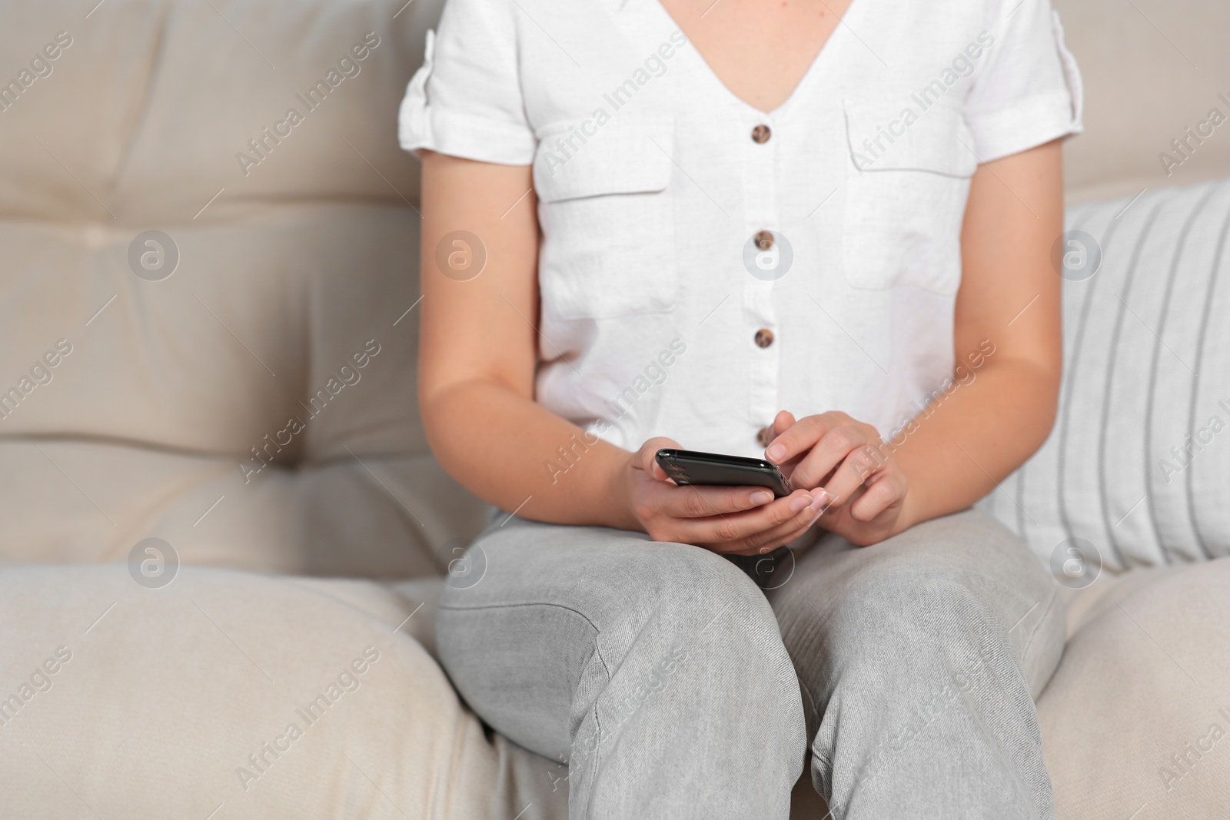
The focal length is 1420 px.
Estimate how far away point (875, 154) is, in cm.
161.8
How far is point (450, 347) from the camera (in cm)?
165.3
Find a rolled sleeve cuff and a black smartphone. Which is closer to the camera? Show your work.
Rolled sleeve cuff: at (457, 127), depth: about 165.2 cm
Black smartphone: at (723, 471), depth: about 130.8 cm
Depths: 130.8 < 165.2
Answer: black smartphone
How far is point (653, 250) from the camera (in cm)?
162.3
